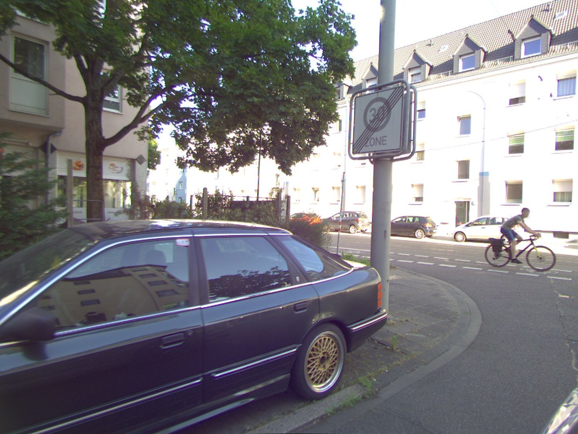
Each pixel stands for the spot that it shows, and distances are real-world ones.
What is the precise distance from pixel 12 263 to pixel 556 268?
12119 millimetres

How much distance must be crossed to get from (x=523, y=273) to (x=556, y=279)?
0.72 m

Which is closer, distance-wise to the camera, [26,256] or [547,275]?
[26,256]

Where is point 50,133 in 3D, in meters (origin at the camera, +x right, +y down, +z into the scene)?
(-7.89, -2.63, 11.97)

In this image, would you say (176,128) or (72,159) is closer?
(72,159)

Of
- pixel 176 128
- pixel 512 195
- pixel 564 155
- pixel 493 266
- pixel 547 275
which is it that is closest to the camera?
pixel 547 275

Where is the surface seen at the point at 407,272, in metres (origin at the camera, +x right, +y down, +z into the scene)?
(3.09, 1.39, 9.32)

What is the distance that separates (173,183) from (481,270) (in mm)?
64589

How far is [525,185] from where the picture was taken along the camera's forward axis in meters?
22.4

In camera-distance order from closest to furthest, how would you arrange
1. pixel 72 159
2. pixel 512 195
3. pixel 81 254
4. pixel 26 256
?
pixel 81 254, pixel 26 256, pixel 72 159, pixel 512 195

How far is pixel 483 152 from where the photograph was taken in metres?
23.9

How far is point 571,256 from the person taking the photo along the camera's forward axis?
514 inches

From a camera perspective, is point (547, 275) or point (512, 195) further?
point (512, 195)

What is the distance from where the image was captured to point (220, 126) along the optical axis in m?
6.16

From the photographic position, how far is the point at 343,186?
37.0 ft

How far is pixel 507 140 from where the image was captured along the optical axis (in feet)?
75.2

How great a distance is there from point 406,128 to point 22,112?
11293 millimetres

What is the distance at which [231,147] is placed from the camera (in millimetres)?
11650

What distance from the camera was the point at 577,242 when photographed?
772 inches

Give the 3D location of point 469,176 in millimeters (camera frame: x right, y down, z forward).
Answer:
(12691, -2724, 24873)

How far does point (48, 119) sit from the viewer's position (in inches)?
441

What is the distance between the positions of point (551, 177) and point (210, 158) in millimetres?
21050

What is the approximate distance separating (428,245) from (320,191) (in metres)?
18.2
